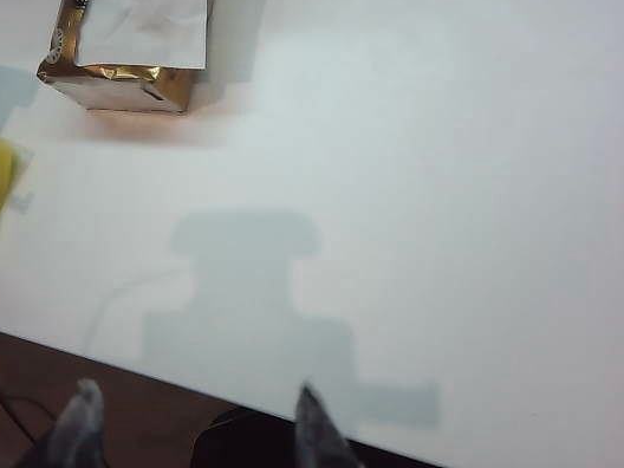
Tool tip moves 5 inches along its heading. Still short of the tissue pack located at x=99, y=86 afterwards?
Yes.
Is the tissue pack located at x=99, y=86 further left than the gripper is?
Yes.
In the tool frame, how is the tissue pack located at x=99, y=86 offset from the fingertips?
4.0 inches to the left; 2.1 inches down; 11.1 inches forward.
